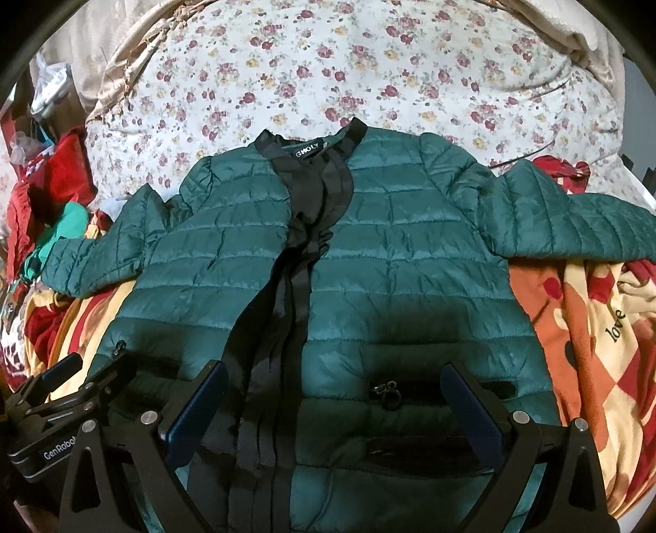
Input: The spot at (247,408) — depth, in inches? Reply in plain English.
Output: The spot at (247,408) lies at roughly 6 in from the camera.
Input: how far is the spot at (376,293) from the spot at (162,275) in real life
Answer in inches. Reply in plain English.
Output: The vector from the spot at (162,275) to the spot at (376,293) has a length of 10 in.
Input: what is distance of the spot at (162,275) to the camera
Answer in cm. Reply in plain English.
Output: In this image, the depth of the spot at (162,275) is roughly 26 cm.
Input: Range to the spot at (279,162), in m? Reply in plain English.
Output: From where the picture was taken, the spot at (279,162) is about 0.33 m away.
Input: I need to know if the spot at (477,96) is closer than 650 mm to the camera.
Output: yes
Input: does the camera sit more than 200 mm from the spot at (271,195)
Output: yes
